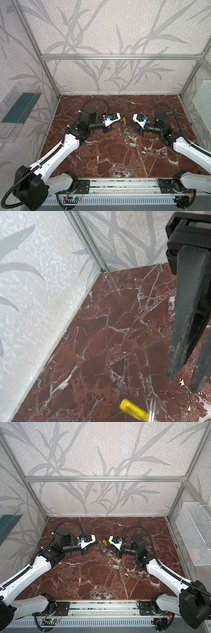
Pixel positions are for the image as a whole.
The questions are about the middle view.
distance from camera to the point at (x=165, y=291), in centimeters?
59.3
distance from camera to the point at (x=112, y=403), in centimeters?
43.8
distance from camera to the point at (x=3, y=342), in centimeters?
59.9
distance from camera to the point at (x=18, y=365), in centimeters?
62.0
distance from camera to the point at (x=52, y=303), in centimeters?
71.8
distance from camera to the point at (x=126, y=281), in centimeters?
72.2
